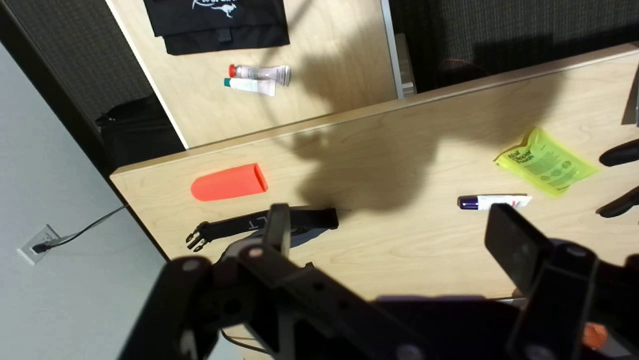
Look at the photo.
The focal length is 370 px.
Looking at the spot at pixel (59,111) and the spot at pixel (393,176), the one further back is the spot at pixel (59,111).
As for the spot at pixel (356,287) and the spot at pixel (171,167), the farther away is the spot at pixel (356,287).
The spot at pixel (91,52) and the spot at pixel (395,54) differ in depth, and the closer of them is the spot at pixel (395,54).
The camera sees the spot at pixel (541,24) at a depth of 105 centimetres.
